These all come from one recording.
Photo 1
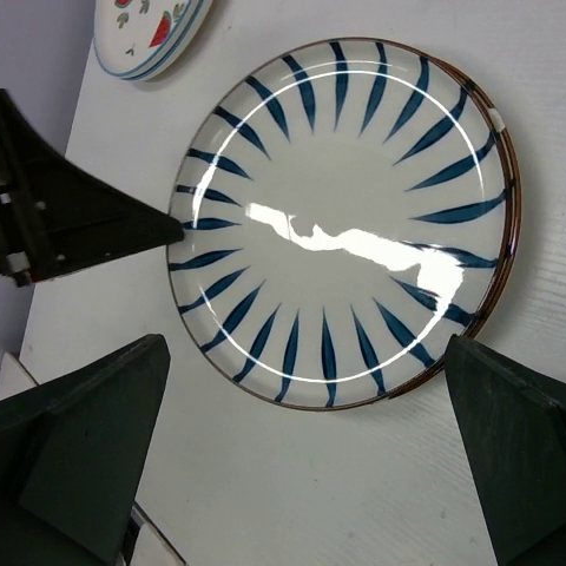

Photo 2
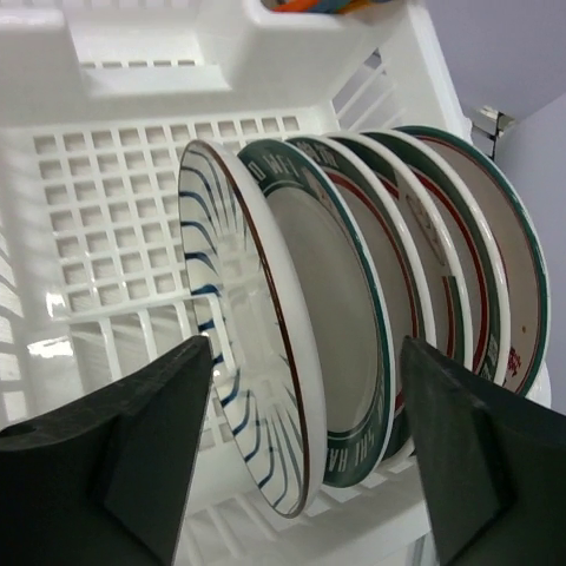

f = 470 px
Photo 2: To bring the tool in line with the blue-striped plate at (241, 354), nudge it left.
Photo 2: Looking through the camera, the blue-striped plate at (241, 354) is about 31 centimeters away.
